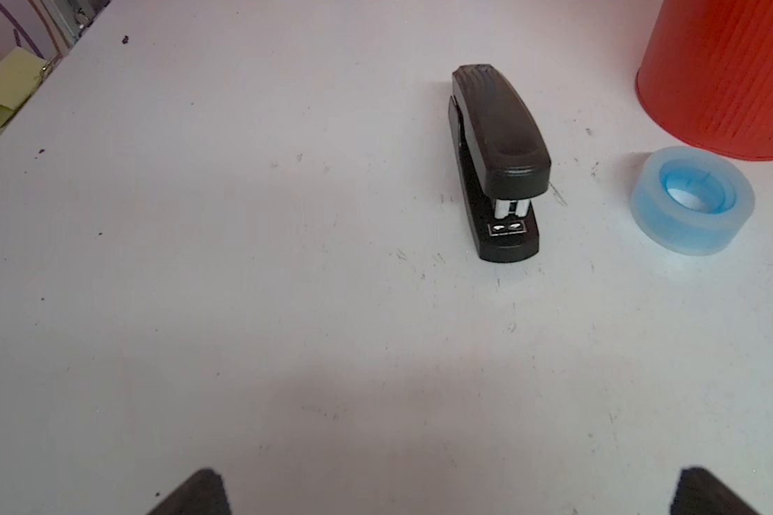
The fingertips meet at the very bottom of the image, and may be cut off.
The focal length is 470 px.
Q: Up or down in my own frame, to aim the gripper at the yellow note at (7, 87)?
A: up
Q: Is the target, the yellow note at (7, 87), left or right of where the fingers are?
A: left
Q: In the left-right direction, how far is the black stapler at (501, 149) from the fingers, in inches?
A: right by 0.9 inches
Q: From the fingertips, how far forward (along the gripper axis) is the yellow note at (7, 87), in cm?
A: 25.0 centimeters
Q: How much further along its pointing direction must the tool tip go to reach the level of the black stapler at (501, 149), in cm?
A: 12.4 centimeters
